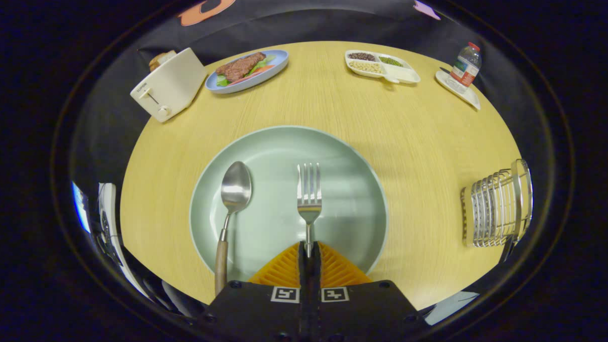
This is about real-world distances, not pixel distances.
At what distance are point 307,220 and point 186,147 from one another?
0.860 feet

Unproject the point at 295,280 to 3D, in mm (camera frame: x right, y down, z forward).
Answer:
(-7, 78, 78)

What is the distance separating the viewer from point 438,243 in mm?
120

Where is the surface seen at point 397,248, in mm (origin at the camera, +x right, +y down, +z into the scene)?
(98, 96, 132)

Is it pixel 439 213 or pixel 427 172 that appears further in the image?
pixel 427 172

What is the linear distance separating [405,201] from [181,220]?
0.306 metres

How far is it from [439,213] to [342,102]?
230 mm

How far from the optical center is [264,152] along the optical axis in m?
0.191

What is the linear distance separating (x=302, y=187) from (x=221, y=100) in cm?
28.6

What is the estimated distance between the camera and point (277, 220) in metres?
0.162

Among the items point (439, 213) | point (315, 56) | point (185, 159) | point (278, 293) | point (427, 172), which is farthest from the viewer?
point (315, 56)

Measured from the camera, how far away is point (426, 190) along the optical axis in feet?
0.501

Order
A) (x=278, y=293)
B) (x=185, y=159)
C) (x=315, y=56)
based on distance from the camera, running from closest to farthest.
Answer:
(x=278, y=293) < (x=185, y=159) < (x=315, y=56)

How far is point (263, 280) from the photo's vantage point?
0.245ft

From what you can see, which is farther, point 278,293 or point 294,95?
point 294,95

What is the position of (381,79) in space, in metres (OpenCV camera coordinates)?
(0.152, -0.216, 0.250)

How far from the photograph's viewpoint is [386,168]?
0.570 ft

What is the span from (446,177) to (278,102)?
0.955ft

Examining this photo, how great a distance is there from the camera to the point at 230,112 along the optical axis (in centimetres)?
25.7

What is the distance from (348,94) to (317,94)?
0.176 ft

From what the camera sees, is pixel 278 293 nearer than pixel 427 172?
Yes

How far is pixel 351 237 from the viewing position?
0.142m

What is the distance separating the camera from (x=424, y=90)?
0.229 metres
